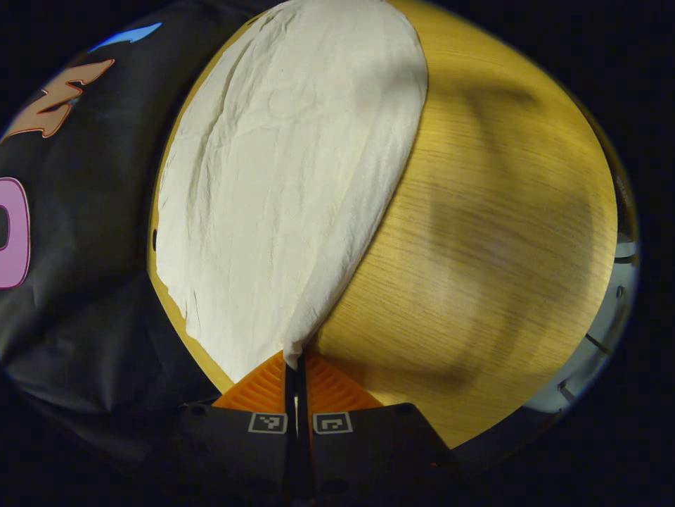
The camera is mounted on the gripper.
The distance between the lens and the trousers seen at 287,191 is 5.4 in.
The camera is separated from the bench seen at 484,232 by 3.1 in.
Depth comparison of the point at 173,293 and the point at 332,108: the farther is the point at 173,293.
Relative to the camera, the point at 122,288 is deeper than the point at 334,355 by 8.2 in.
The depth of the point at 391,401 is 4.0 in.
